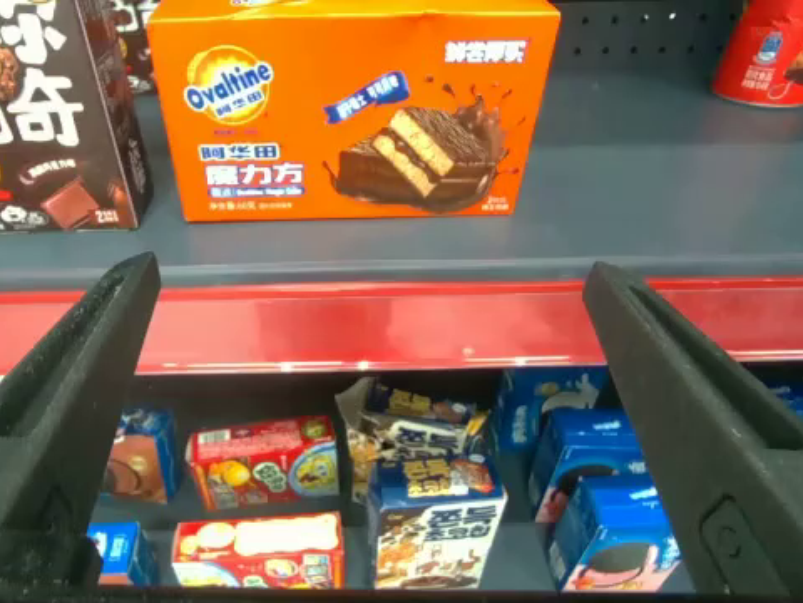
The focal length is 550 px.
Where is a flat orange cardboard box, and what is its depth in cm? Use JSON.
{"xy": [353, 109], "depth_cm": 25.2}
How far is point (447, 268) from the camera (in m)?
0.26
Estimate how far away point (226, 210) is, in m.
0.28
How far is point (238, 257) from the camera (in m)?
0.26
